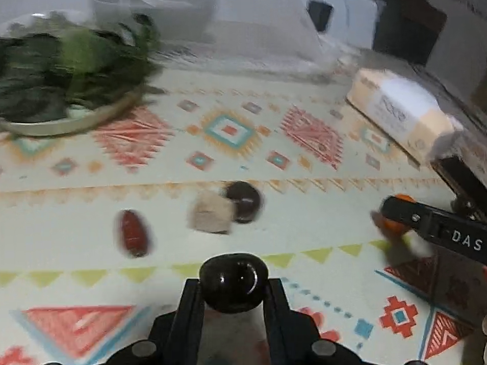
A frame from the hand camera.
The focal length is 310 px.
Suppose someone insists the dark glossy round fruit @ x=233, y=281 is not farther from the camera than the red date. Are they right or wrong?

Right.

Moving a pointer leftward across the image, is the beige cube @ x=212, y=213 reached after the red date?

No.

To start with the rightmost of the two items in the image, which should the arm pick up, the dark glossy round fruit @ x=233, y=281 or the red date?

The dark glossy round fruit.

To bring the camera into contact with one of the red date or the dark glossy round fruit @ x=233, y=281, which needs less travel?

The dark glossy round fruit.

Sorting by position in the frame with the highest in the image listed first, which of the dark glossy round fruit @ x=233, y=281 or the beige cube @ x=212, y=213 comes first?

The beige cube.

